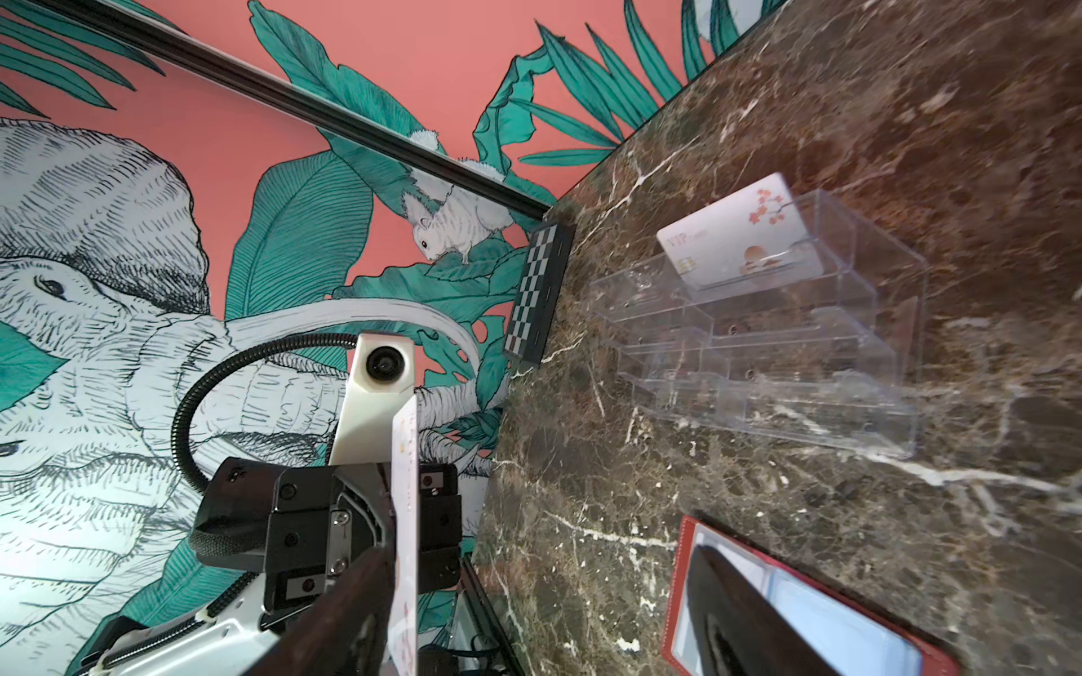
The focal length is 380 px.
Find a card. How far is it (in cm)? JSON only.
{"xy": [734, 240], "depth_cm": 22.0}
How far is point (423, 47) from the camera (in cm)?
54.4
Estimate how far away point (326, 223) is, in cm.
71.4
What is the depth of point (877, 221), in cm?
24.0
